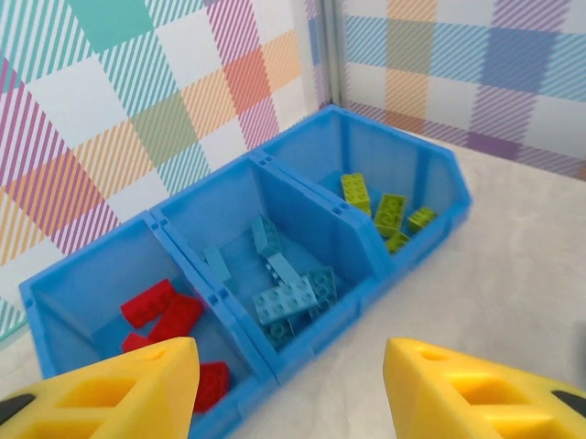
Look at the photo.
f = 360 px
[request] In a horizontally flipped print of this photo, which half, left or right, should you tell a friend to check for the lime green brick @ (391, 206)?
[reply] left
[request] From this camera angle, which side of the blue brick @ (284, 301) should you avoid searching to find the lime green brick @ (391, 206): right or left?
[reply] left
